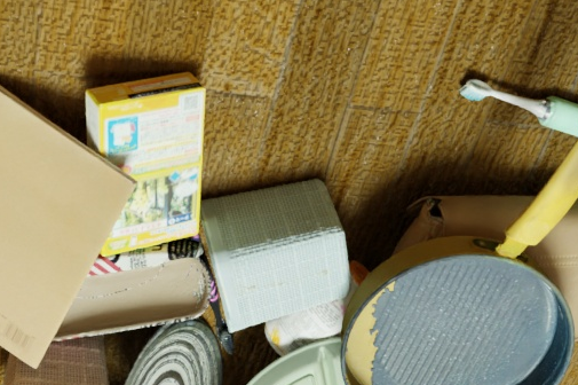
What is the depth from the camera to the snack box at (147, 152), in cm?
82.4
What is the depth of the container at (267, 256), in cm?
89.2
